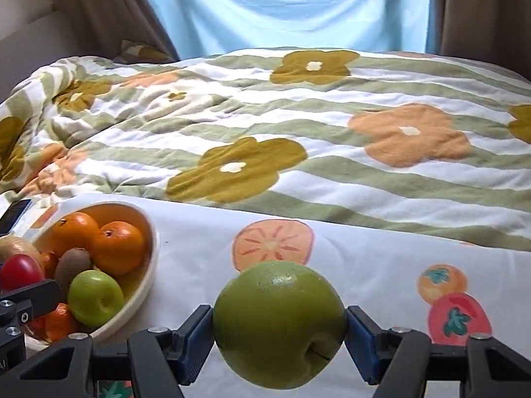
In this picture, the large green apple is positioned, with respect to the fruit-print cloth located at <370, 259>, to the left.
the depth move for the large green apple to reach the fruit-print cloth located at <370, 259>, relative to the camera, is farther
